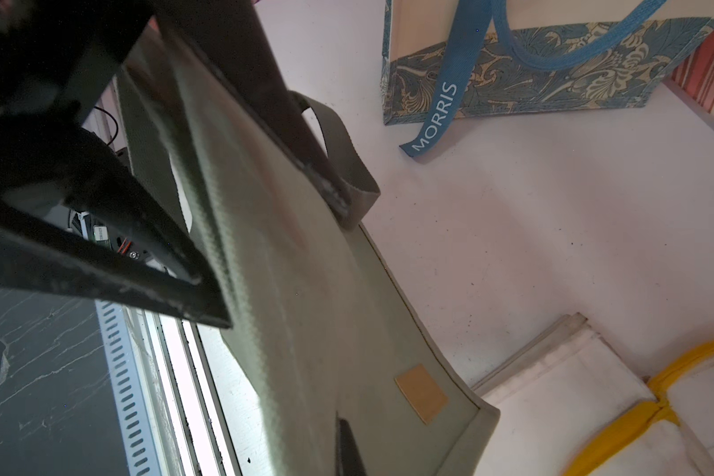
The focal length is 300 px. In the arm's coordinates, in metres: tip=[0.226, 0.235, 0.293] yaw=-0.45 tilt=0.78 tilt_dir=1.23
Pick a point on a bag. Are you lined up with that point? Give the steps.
Bag: at (565, 62)
Spot straight below the gripper: (326, 437)
Offset right in the image ≈ 0.242 m
Offset up in the image ≈ 0.316 m
Image right, in the arm's axes = (cos(yaw), sin(yaw)) = (cos(-0.45), sin(-0.45)) = (0.900, -0.435)
Image up, in the arm's axes = (-sin(yaw), cos(yaw)) = (0.435, 0.900)
Move = offset right · image right + offset up · image up = 0.242 · (0.900, -0.435) + 0.316 · (0.435, 0.900) = (0.355, 0.179) m
Goal = tip + move = (0.226, 0.235) + (0.355, 0.179) = (0.581, 0.414) m
Distance to move = √(0.355² + 0.179²) = 0.398 m
Lined up (within 0.02 m)? 0.398 ≥ 0.02, so no
